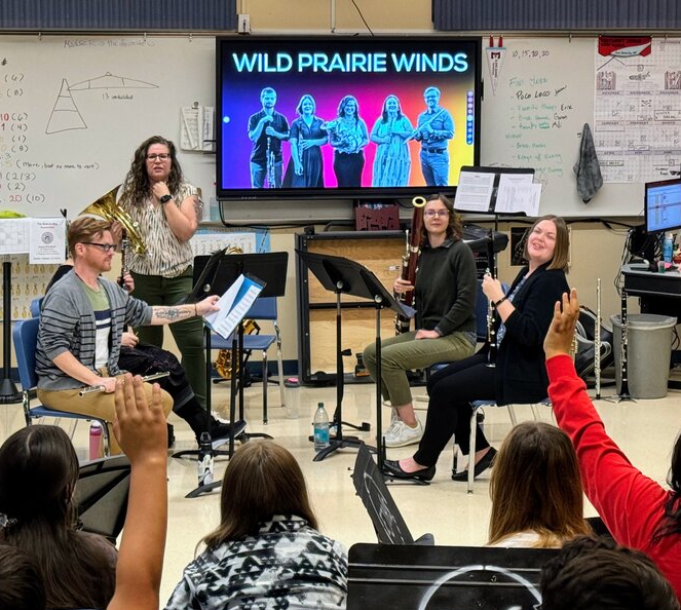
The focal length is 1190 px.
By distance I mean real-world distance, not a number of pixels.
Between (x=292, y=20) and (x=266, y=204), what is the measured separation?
1.28 meters

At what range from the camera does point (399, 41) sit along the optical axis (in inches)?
323

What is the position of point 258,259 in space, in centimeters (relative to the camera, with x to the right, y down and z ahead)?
(-40, -22, 582)

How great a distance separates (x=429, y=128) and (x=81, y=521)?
219 inches

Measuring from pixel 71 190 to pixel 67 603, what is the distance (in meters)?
5.65

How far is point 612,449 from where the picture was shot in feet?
9.31

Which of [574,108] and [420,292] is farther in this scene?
[574,108]

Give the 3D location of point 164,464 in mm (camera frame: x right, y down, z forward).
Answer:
(-245, 222, 1648)

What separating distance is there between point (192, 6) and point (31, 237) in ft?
6.30

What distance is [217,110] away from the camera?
8.02 m

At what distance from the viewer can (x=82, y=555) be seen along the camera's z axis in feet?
8.96

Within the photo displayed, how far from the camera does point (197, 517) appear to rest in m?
5.28

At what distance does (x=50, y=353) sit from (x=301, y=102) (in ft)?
11.3

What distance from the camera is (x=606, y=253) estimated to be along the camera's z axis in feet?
28.4

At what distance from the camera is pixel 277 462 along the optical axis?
9.20 ft

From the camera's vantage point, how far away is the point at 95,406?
5.33 meters

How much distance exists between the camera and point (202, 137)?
319 inches

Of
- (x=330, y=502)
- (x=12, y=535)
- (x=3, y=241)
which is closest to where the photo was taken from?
(x=12, y=535)

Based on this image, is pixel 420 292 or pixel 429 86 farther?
pixel 429 86

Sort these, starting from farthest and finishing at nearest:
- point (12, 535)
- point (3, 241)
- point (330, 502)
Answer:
point (3, 241), point (330, 502), point (12, 535)

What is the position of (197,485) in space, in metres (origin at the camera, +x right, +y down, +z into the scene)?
(-0.70, 0.88, 5.80)

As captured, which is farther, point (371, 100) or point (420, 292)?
point (371, 100)

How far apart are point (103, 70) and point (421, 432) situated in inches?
133
